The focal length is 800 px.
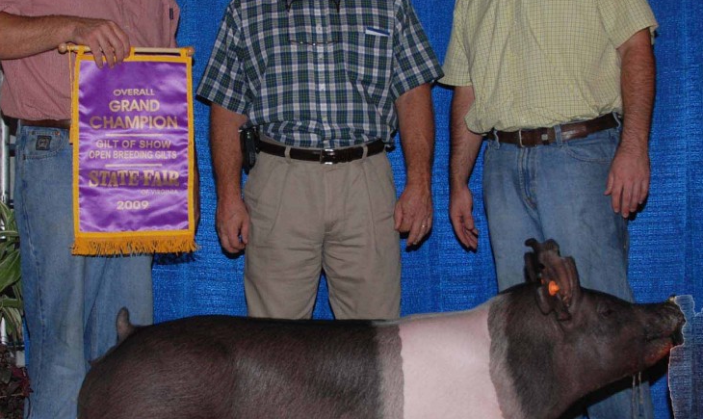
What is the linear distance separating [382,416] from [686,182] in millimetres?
2621

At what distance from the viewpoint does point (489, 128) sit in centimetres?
357

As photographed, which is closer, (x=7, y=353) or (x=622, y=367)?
(x=622, y=367)

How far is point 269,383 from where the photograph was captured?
2.51m

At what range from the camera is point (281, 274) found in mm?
3593

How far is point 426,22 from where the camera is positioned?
454cm

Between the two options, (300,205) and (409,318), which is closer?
(409,318)

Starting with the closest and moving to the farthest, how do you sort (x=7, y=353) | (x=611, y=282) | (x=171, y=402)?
(x=171, y=402) → (x=611, y=282) → (x=7, y=353)

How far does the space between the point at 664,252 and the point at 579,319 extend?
1.96 meters

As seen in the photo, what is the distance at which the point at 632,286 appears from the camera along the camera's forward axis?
14.6ft

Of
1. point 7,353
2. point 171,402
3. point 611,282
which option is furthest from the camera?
point 7,353

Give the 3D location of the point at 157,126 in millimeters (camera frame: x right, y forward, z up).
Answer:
(-779, 3212, 332)

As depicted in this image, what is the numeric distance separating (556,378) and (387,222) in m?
1.23

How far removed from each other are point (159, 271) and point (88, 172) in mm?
1680

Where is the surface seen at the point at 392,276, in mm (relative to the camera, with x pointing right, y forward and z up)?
(186, 3653, -307)

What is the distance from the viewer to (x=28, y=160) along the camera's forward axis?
3.14 metres

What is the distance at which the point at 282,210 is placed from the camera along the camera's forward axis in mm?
3610

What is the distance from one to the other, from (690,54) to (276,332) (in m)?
2.93

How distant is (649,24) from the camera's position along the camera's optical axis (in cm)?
332

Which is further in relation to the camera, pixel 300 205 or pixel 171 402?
pixel 300 205

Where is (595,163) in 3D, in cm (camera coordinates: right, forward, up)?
(101, 333, 19)

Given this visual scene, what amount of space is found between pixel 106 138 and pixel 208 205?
156 cm

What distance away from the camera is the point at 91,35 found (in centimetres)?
309
